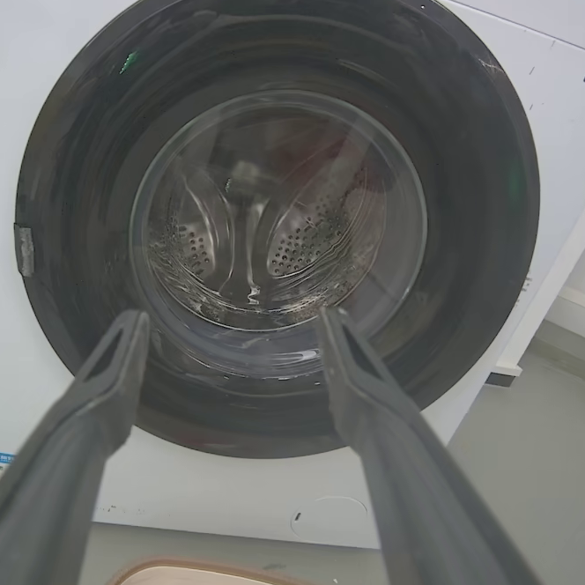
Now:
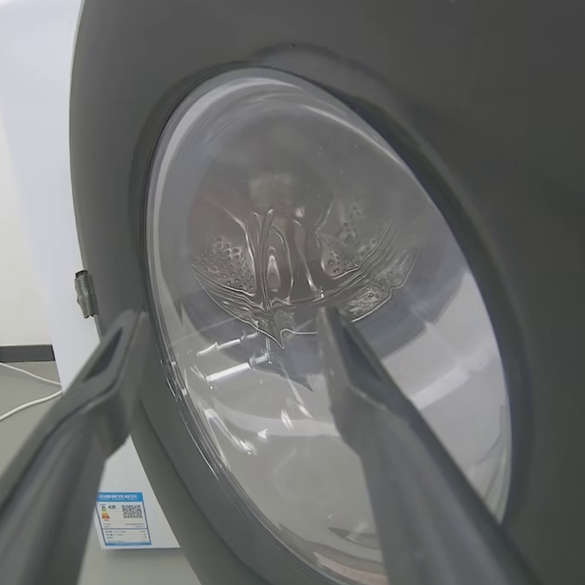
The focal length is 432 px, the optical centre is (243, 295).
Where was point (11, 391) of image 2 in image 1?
out of view
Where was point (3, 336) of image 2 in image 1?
out of view
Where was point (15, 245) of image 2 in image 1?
out of view
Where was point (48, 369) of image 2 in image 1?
out of view
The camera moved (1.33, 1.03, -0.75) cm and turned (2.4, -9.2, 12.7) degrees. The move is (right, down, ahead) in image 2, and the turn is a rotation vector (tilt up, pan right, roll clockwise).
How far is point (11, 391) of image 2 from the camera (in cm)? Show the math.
Same point in image 1: out of view, so can't triangulate
Estimated depth ≈ 105.6 cm
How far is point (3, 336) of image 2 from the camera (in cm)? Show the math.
Same point in image 1: out of view, so can't triangulate
Estimated depth ≈ 114.2 cm
